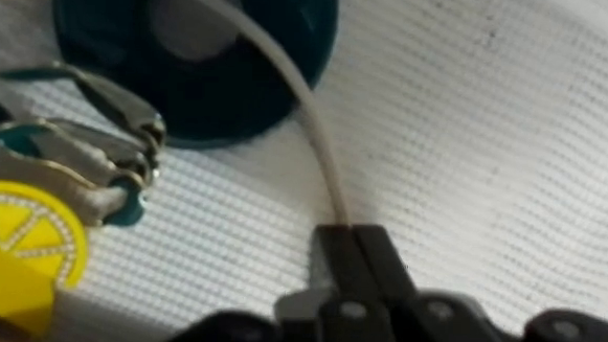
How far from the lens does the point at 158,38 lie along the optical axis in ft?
0.51

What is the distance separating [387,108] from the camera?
172mm

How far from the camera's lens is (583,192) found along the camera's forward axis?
184mm

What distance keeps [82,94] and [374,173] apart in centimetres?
6.6

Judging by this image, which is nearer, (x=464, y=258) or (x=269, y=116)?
(x=269, y=116)

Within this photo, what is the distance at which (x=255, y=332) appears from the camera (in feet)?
0.39

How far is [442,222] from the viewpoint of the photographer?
0.590 ft

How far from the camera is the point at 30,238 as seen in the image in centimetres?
15.8

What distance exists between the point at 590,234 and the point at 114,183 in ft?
0.36

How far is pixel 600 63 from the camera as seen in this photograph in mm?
179

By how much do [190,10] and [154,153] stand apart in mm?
30

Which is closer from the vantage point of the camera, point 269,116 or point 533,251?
point 269,116

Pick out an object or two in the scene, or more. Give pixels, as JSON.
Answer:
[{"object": "white net", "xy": [558, 160]}]

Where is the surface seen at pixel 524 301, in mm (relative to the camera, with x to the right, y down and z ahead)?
(51, 31, 187)

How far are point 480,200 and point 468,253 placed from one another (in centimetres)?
1.3

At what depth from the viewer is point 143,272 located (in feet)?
0.56

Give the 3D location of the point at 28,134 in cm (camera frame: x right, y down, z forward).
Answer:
(-5.8, -0.8, 15.5)

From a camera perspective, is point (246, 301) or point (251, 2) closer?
point (251, 2)
